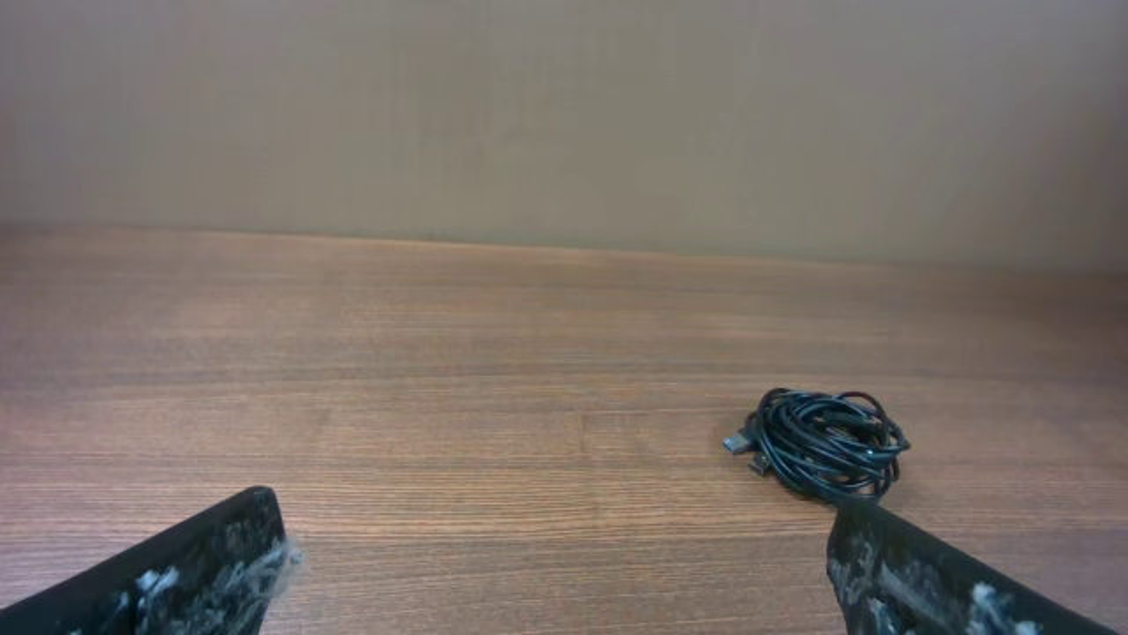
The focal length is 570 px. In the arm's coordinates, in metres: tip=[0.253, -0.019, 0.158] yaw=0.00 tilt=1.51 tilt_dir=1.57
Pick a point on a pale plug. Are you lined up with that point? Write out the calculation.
Pale plug: at (737, 441)
Going straight down, the gripper lands: below the image
Gap right in the image ≈ 0.127 m
Gap up in the image ≈ 0.218 m
Image right, in the arm's axes = (cos(yaw), sin(yaw)) = (cos(0.00), sin(0.00)) = (1.000, 0.000)
Image up, in the arm's axes = (-sin(yaw), cos(yaw)) = (0.000, 1.000)
Move = gap right · image right + gap up · image up = 0.127 · (1.000, 0.000) + 0.218 · (0.000, 1.000) = (0.127, 0.218) m
New position = tip + move = (0.253, -0.019) + (0.127, 0.218) = (0.380, 0.199) m
Distance to move = √(0.127² + 0.218²) = 0.252 m
Lined up (within 0.02 m)? 0.252 ≥ 0.02, so no
